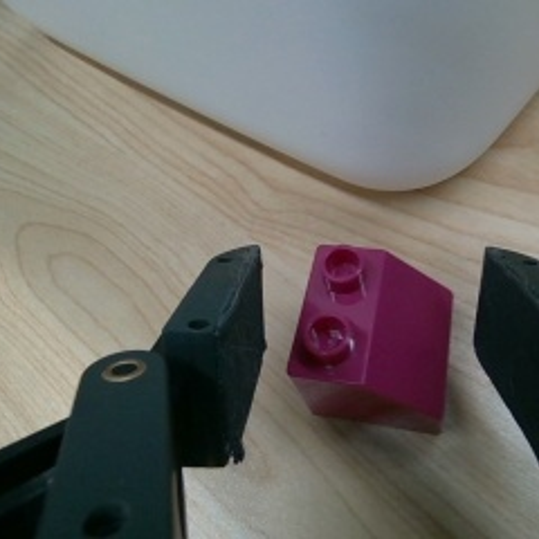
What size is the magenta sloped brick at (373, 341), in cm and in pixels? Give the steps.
Physical span ≈ 3.8 cm
Endpoints: (361, 419), (388, 253)
Span in pixels = √((388 - 361)² + (419 - 253)²) = 168 px
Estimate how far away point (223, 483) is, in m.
0.114
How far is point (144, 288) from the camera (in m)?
0.147
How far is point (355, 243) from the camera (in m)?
0.144
